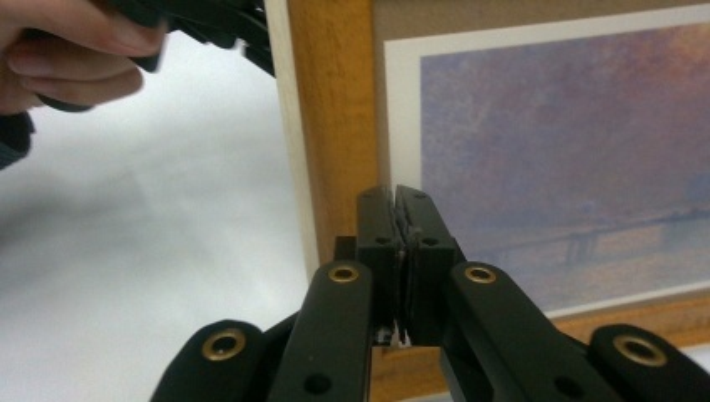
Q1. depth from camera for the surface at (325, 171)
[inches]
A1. about 4.1 inches

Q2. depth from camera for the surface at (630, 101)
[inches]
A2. about 4.3 inches

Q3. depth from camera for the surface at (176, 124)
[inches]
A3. about 12.2 inches

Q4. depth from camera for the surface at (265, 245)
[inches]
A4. about 9.2 inches

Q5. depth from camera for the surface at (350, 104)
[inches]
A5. about 3.8 inches

